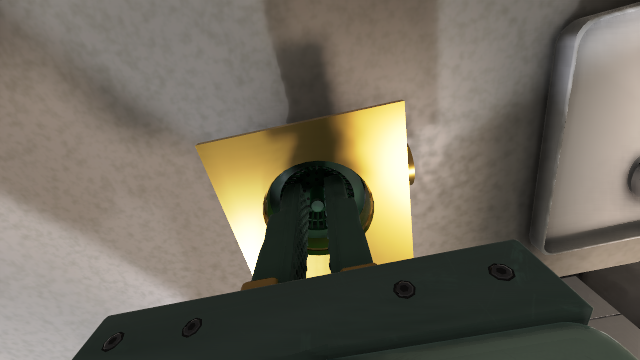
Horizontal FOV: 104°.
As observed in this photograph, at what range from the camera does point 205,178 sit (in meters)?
0.206

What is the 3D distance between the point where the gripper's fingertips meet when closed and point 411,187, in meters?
0.102

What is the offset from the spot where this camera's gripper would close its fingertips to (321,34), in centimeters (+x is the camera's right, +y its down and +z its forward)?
(0.3, -10.3, 1.1)

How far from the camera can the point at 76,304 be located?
267 millimetres

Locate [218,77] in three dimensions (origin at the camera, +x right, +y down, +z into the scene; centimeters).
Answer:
(-7.0, -7.1, 17.3)

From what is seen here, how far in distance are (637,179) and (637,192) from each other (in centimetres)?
1.4

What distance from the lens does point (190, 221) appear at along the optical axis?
0.224 m

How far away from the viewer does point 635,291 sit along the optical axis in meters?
1.087

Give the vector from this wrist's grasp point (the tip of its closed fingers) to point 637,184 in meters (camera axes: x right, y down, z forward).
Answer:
(0.265, -0.005, 0.055)

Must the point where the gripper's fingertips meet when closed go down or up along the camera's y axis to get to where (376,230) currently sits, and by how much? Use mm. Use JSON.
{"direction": "down", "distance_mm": 21}

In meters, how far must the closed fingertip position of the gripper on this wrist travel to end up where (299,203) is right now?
0.025

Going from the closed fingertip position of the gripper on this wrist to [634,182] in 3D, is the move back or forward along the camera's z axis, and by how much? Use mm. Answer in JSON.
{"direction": "forward", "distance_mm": 57}

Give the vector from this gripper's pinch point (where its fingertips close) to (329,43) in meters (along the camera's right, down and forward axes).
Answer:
(0.009, -0.099, 0.013)

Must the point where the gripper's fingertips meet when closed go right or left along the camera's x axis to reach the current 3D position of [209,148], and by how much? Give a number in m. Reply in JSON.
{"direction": "left", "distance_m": 0.051}

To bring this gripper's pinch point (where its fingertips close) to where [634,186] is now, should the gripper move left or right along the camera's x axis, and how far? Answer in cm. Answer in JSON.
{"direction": "right", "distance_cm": 26.6}

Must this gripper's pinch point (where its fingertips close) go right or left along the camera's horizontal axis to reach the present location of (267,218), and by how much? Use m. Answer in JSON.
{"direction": "left", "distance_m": 0.028}

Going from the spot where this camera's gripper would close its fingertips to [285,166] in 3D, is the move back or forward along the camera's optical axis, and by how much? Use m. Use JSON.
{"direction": "back", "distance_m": 0.027}

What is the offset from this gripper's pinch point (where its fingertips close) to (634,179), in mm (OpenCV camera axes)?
(263, -9, 56)
